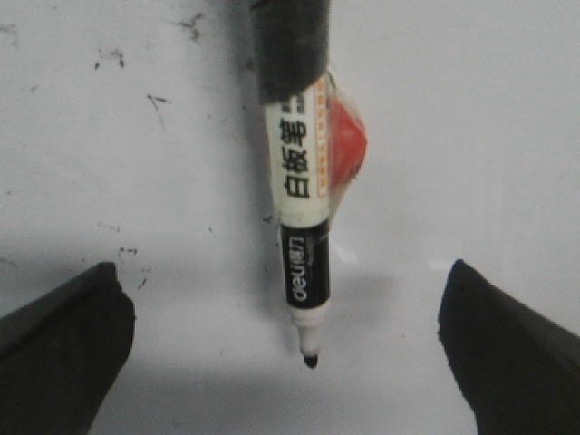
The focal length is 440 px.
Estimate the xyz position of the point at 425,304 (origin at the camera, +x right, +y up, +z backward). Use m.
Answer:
(0.049, -0.039, -0.164)

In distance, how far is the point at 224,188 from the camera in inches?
5.58

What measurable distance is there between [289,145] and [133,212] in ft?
0.217

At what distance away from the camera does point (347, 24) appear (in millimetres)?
120

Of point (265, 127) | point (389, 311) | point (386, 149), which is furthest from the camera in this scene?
point (389, 311)

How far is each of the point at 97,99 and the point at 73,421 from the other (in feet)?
0.279

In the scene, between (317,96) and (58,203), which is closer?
(317,96)

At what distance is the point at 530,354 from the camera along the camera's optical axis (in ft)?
0.241

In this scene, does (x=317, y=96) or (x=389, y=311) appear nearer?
(x=317, y=96)

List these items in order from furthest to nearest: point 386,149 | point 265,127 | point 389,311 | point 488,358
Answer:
point 389,311
point 386,149
point 265,127
point 488,358

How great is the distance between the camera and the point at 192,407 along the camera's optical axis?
18.7cm

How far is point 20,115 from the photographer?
0.131 metres

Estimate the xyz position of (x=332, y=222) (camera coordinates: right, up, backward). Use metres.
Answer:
(0.014, -0.008, -0.146)

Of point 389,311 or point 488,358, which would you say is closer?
point 488,358

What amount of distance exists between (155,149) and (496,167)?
4.15 inches

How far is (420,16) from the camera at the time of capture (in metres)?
0.120

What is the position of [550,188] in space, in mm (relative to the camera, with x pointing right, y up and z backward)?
(83, 3, -143)

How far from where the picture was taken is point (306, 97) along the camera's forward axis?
0.102 m

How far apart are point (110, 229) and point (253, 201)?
49 millimetres

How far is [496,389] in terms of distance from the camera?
0.083m

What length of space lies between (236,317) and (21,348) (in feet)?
0.338

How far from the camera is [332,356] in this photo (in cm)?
17.6

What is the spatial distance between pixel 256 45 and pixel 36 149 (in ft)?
0.261
